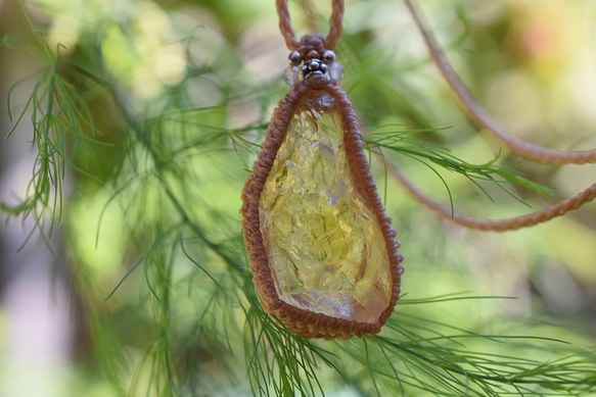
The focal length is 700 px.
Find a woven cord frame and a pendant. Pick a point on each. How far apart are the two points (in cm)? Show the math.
Woven cord frame: pixel (363, 187), depth ≈ 12.3 cm
Pendant: pixel (318, 212), depth ≈ 12.5 cm
Difference across the image ≈ 0.9 cm
Depth difference = 12.5 - 12.3 = 0.2 cm
Distance = √(difference across the image² + depth difference²) = √(0.9² + 0.2²) = 0.9 cm
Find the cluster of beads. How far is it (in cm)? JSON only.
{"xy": [312, 66], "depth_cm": 12.5}
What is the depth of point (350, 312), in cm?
12.3
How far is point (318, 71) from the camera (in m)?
0.125
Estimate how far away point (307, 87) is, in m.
0.124
